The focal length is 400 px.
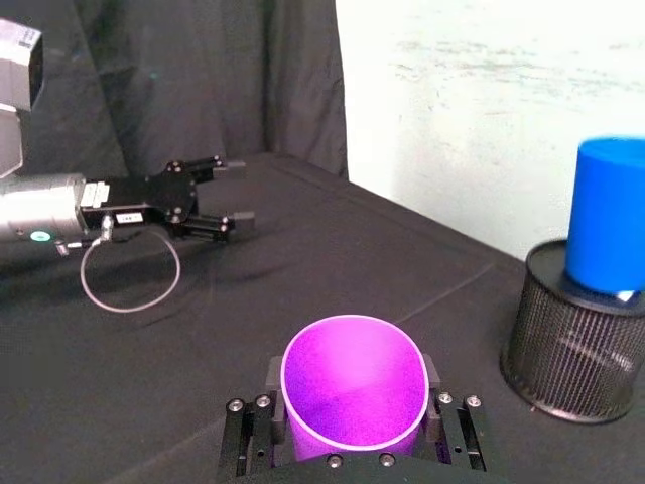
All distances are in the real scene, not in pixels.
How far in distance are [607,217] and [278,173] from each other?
595mm

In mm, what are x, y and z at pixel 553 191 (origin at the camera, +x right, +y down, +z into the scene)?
(394, -87, 669)

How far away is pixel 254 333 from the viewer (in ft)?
1.212

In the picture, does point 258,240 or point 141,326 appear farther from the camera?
point 258,240

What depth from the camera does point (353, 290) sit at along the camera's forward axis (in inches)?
16.47

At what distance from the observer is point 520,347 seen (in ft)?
0.934

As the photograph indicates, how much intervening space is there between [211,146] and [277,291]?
506 millimetres

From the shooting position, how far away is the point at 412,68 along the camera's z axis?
0.861 metres

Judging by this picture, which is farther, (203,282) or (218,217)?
(203,282)

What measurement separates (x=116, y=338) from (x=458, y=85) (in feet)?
2.392

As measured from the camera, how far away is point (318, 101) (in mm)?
886

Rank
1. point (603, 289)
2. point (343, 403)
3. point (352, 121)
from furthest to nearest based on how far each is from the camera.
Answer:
point (352, 121), point (603, 289), point (343, 403)

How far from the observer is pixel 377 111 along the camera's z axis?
3.322ft

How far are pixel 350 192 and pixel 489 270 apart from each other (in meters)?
0.284

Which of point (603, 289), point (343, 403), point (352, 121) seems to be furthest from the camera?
point (352, 121)

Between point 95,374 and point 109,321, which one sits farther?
point 109,321

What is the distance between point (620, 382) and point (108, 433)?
350 mm

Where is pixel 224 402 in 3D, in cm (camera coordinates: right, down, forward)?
(-7.5, 12.3, 30.2)

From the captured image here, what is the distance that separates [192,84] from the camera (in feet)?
2.490

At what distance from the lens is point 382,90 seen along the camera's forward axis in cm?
96.9

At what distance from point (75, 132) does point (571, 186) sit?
0.837 metres

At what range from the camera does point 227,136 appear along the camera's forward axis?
831 mm

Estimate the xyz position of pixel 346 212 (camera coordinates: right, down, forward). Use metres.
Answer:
(0.036, -0.045, 0.586)
